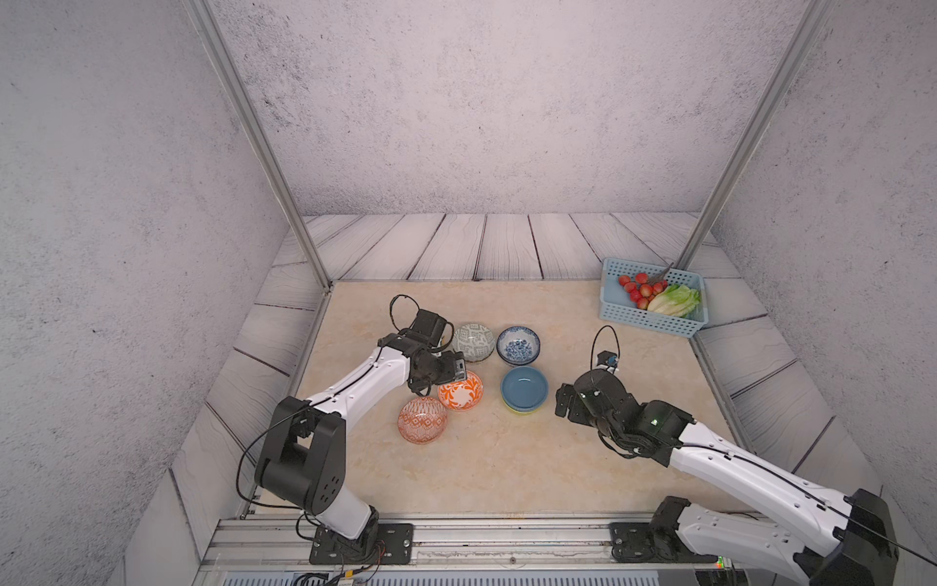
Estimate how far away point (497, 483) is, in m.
0.829
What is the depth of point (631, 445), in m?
0.549
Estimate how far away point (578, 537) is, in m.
0.760
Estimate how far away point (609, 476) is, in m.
0.836
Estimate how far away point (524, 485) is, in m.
0.826
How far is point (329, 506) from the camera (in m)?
0.476
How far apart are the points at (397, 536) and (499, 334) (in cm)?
52.3
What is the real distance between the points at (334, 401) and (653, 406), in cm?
47.0
